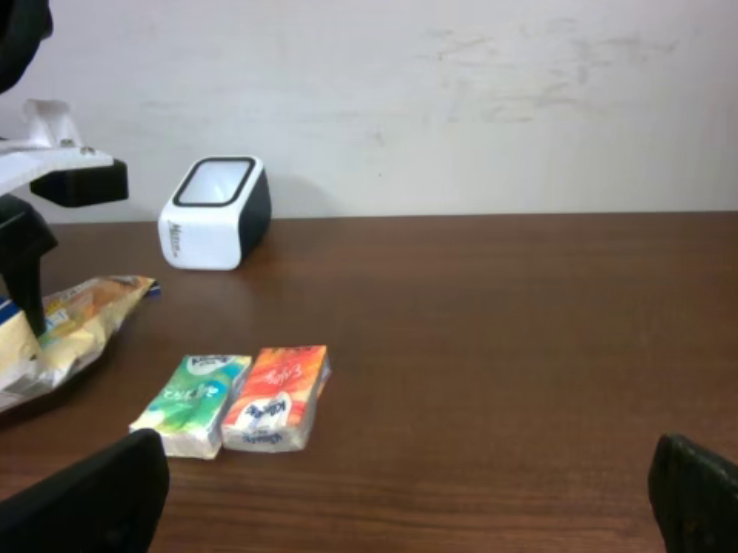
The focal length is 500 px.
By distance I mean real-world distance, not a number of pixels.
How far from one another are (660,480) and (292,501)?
236 millimetres

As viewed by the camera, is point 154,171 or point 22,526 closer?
point 22,526

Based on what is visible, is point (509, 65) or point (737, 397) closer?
point (737, 397)

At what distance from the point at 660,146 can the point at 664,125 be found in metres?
0.025

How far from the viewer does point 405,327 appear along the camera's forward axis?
42.1 cm

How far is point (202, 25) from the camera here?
0.565 metres

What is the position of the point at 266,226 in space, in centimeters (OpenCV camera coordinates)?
(-12.0, -6.0, 60.5)

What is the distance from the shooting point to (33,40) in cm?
26.4

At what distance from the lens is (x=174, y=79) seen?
597 millimetres

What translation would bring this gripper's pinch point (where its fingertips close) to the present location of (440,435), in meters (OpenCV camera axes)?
(0.039, 0.066, 0.219)

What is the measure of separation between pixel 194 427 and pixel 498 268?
0.318 meters

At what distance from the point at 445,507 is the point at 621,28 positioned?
50.9 centimetres

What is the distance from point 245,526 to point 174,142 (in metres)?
0.502

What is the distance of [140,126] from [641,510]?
647 millimetres

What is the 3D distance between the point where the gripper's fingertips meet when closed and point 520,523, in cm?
20.1

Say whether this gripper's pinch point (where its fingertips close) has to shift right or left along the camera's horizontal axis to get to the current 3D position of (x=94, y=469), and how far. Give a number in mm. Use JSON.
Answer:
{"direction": "left", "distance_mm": 48}

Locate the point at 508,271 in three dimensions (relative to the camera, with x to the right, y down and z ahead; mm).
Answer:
(139, -5, 487)

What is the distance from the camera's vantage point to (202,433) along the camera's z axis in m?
0.300

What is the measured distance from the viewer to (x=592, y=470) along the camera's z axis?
0.279 metres

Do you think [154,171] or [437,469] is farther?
[154,171]

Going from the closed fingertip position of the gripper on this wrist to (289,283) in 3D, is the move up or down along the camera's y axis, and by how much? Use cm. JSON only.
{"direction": "up", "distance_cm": 2.8}

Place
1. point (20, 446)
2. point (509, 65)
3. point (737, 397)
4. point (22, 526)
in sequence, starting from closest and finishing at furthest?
point (22, 526), point (737, 397), point (20, 446), point (509, 65)

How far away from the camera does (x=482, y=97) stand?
1.835 ft

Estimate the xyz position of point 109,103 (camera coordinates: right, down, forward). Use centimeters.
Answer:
(-31.1, -20.9, 62.2)

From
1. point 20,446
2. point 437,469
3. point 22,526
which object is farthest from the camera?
point 20,446

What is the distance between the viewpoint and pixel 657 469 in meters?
0.089

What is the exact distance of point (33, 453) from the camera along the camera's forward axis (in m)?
0.337
